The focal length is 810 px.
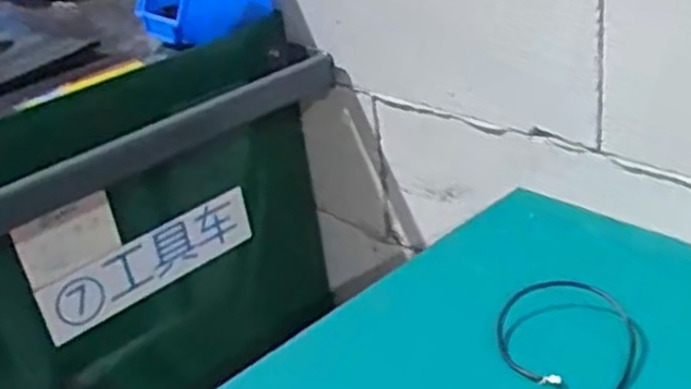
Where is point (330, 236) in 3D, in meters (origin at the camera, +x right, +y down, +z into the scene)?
(-0.019, 0.057, 1.087)

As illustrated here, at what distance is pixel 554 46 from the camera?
70.5 centimetres

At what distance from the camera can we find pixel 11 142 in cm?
73.8

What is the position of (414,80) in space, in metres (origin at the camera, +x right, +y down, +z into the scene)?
(0.072, -0.118, 0.843)

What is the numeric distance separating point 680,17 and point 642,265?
0.192m

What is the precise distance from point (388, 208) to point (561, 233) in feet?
1.052

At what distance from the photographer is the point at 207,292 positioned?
1.333 meters

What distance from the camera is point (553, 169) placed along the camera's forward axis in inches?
30.36

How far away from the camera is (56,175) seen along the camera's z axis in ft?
2.465

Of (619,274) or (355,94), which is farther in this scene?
(355,94)

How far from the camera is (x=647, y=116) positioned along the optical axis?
66.5cm

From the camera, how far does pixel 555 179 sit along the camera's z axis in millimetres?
776

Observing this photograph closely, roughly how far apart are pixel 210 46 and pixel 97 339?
1.803ft

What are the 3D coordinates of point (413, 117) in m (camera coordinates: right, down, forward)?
(0.073, -0.083, 0.873)

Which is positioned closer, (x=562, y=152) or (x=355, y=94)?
(x=562, y=152)

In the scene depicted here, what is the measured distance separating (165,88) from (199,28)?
0.074 metres

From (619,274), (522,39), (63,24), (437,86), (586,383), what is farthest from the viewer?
(63,24)

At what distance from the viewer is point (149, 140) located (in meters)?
0.783

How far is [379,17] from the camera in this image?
0.846 m

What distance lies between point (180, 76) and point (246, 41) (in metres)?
0.099

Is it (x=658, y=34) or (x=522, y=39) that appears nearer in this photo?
(x=658, y=34)

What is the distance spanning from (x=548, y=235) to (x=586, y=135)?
10.6cm

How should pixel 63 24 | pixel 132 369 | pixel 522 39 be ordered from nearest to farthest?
pixel 522 39, pixel 63 24, pixel 132 369
